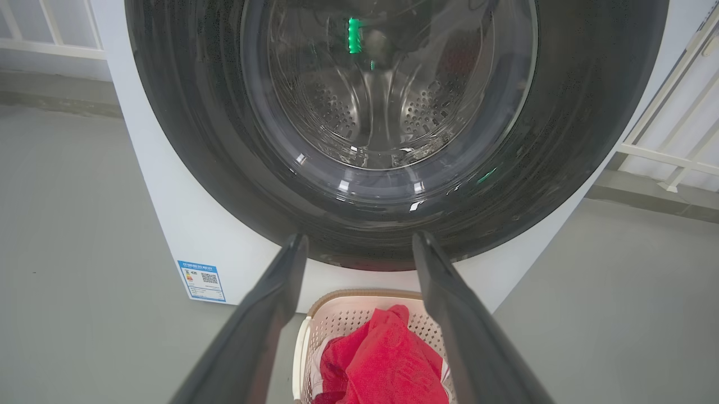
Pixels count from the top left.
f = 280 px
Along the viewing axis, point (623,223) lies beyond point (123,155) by 7.0 inches.
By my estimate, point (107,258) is 25.8 inches from the camera.
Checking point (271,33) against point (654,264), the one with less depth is point (271,33).
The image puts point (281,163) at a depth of 14.4 inches.
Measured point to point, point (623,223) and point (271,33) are 61.2 inches apart.
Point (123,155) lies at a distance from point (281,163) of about 40.1 inches.
